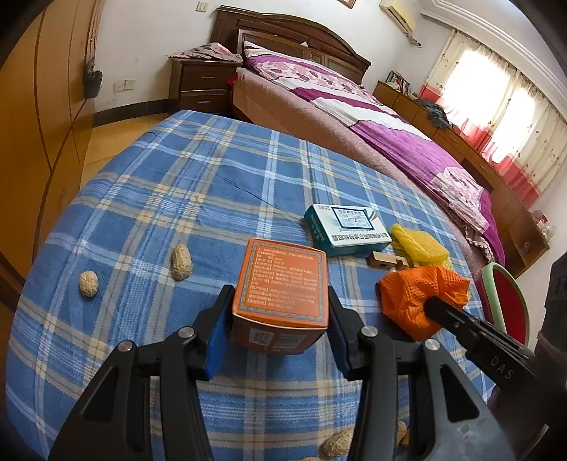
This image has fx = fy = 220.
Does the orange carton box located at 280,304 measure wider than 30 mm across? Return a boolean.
true

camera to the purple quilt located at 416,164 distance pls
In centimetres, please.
72.8 cm

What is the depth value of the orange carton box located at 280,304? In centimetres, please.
9.5 cm

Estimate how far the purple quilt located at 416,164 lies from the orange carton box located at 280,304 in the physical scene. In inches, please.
35.3 in

